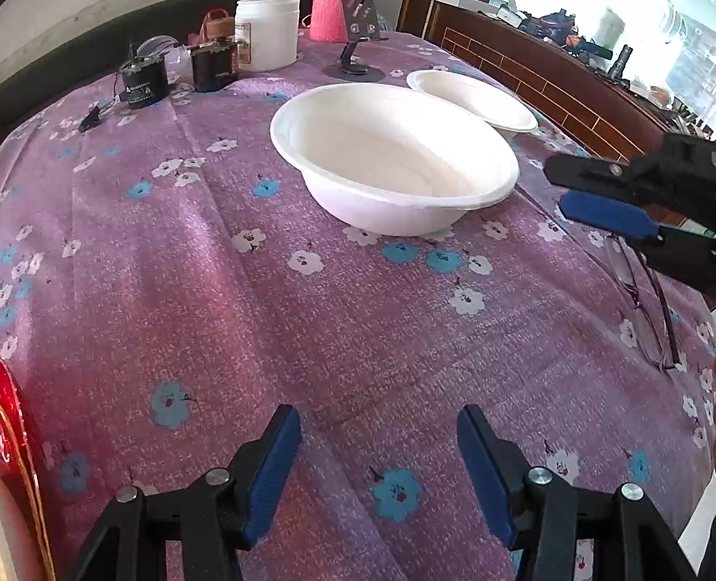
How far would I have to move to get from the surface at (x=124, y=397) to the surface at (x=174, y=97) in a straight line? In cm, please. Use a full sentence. The real-world distance between the surface at (x=124, y=397) and the surface at (x=174, y=97) is approximately 36 cm.
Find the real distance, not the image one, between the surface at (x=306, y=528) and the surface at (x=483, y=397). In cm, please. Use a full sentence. The actual distance between the surface at (x=306, y=528) and the surface at (x=483, y=397) is close to 10 cm.
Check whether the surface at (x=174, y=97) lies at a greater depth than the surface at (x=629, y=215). Yes
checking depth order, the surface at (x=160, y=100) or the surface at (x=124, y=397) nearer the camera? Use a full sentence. Between the surface at (x=124, y=397) and the surface at (x=160, y=100), the nearer to the camera turns out to be the surface at (x=124, y=397).
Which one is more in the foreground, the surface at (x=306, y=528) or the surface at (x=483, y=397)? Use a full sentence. Comparing the surface at (x=306, y=528) and the surface at (x=483, y=397), the smaller distance from the camera belongs to the surface at (x=306, y=528).
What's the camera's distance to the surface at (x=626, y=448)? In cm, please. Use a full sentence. The estimated depth of the surface at (x=626, y=448) from the camera is 13 cm.
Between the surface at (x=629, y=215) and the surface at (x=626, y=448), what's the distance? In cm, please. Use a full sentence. The distance separating the surface at (x=629, y=215) and the surface at (x=626, y=448) is roughly 14 cm.
